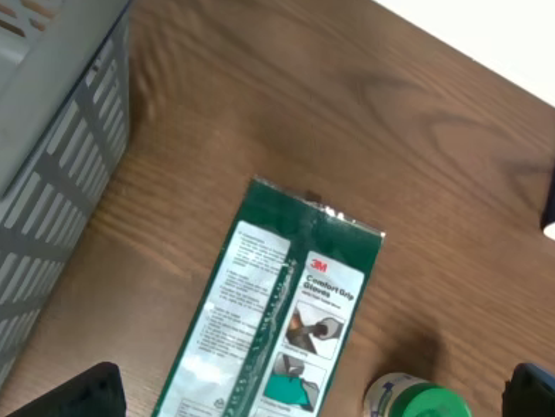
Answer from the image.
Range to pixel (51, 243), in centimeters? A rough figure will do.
Roughly 29 cm.
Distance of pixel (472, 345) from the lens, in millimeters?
Around 449 mm.
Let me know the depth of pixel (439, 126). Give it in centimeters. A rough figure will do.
About 49 cm from the camera.
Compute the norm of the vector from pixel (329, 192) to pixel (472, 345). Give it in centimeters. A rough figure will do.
The distance is about 21 cm.
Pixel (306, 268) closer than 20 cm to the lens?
No.
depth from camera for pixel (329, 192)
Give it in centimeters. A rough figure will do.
That's 45 cm.
